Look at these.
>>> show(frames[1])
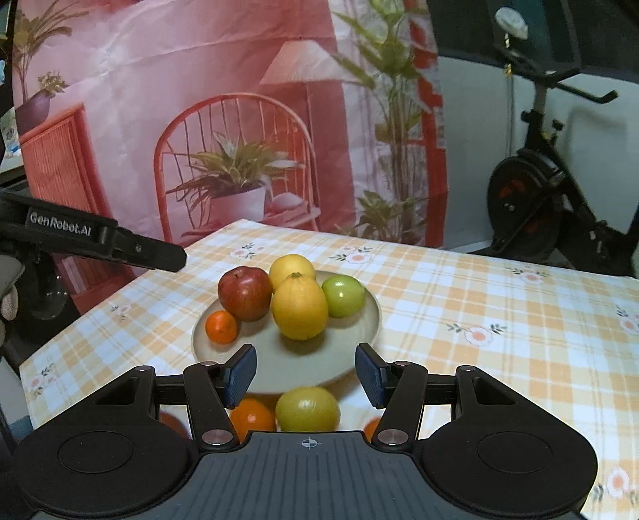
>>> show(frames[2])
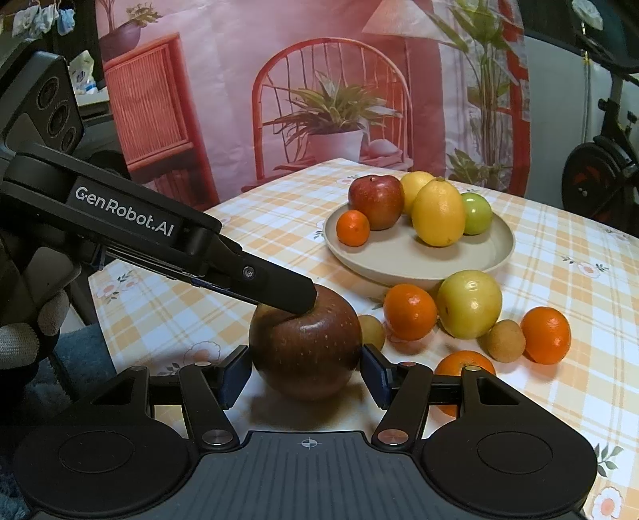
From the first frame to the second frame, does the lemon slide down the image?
no
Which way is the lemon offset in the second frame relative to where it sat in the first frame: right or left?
right
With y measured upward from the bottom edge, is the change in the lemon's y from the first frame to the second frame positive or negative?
positive
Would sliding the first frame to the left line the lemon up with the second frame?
no
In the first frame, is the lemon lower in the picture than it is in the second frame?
yes
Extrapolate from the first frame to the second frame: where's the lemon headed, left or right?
right
